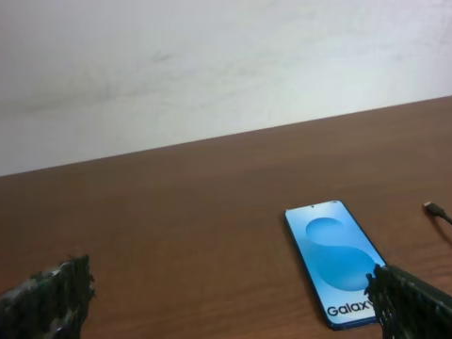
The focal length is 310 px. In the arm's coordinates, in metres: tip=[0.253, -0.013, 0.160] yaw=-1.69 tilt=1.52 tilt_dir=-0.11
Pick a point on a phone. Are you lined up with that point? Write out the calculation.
Phone: at (342, 257)
Going straight down, the gripper lands: below the picture
Gap right in the picture ≈ 0.082 m
Gap up in the picture ≈ 0.159 m
Picture right, in the arm's axes = (cos(yaw), sin(yaw)) = (cos(-1.69), sin(-1.69)) = (-0.119, -0.993)
Picture up, in the arm's axes = (-sin(yaw), cos(yaw)) = (0.993, -0.119)
Move = gap right · picture right + gap up · picture up = 0.082 · (-0.119, -0.993) + 0.159 · (0.993, -0.119) = (0.148, -0.100) m
Goal = tip + move = (0.253, -0.013) + (0.148, -0.100) = (0.401, -0.113) m
Distance to move = √(0.148² + (-0.100)²) = 0.179 m
Lined up (within 0.02 m)? 0.179 ≥ 0.02, so no
